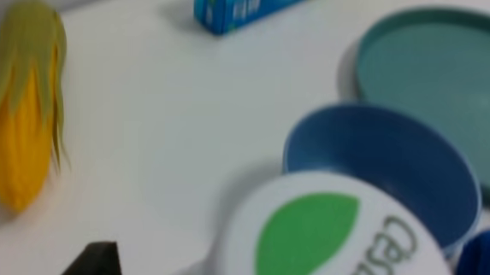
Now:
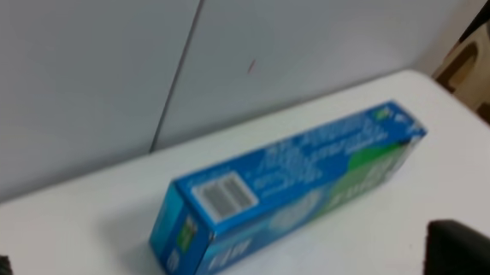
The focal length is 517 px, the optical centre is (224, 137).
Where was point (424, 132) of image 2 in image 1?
out of view
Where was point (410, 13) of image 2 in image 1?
out of view
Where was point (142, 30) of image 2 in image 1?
out of view
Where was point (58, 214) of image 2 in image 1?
[132, 5]
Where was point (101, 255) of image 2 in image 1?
[163, 23]
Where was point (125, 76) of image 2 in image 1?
out of view
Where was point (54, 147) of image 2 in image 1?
out of view
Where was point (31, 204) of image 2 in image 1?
[113, 1]
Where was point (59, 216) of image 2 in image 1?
[132, 6]
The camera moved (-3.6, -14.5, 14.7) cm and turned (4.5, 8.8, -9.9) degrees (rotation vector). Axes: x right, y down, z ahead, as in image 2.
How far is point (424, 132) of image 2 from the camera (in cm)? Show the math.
In image 1: out of view, so can't triangulate
Estimated depth ≈ 39.6 cm
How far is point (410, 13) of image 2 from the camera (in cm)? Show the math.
In image 1: out of view, so can't triangulate
Estimated depth ≈ 47.5 cm
